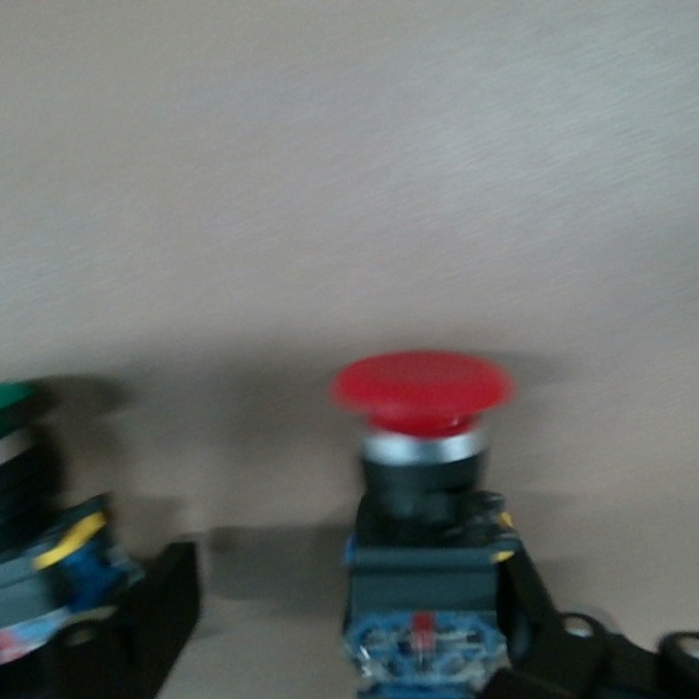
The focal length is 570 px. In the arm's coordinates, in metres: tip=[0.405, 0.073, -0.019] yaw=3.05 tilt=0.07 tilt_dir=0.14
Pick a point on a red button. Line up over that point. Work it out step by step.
Red button: pixel (424, 439)
Where the gripper would land: (344, 557)
Error right in the picture ≈ 0.023 m
Error up in the picture ≈ 0.046 m
Picture right, in the arm's axes = (cos(yaw), sin(yaw)) = (cos(3.05), sin(3.05)) = (-0.996, 0.091)
Picture up, in the arm's axes = (-sin(yaw), cos(yaw)) = (-0.091, -0.996)
Move = error right · picture right + error up · picture up = 0.023 · (-0.996, 0.091) + 0.046 · (-0.091, -0.996) = (-0.027, -0.044) m
New position = tip + move = (0.405, 0.073) + (-0.027, -0.044) = (0.378, 0.029) m
Distance to move = √((-0.027)² + (-0.044)²) = 0.052 m
Lined up already (within 0.02 m)? 0.052 ≥ 0.02, so no
